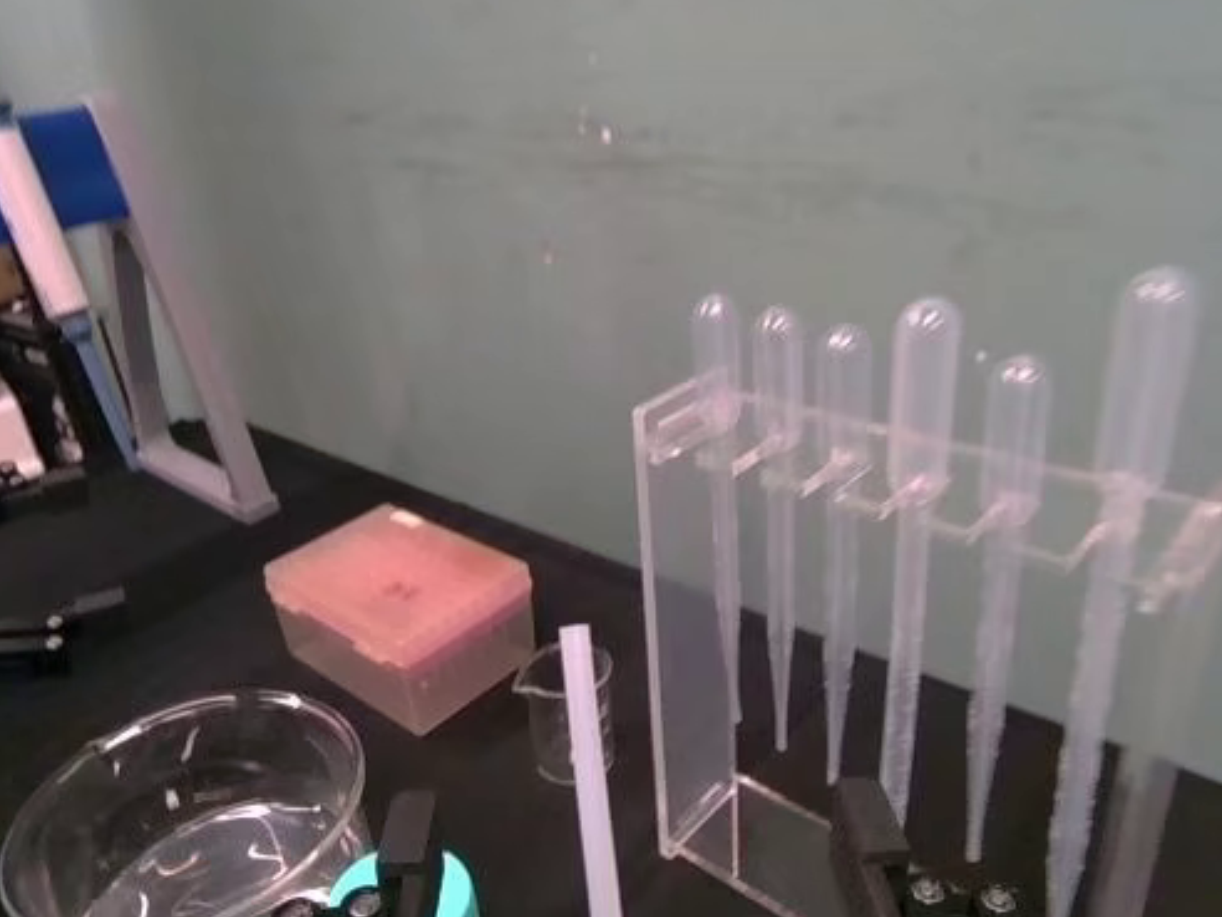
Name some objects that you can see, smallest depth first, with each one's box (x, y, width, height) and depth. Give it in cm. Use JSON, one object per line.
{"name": "clear plastic pipette", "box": [966, 355, 85, 507], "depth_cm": 22.0}
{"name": "clear plastic pipette", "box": [879, 298, 82, 527], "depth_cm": 22.7}
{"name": "clear plastic pipette", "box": [817, 326, 55, 459], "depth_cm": 25.1}
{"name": "clear plastic pipette", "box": [753, 306, 49, 444], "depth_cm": 26.8}
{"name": "clear plastic pipette", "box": [690, 293, 50, 430], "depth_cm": 28.5}
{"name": "small glass beaker", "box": [512, 644, 101, 141], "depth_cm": 42.6}
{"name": "pink lidded plastic box", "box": [263, 504, 271, 232], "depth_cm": 45.1}

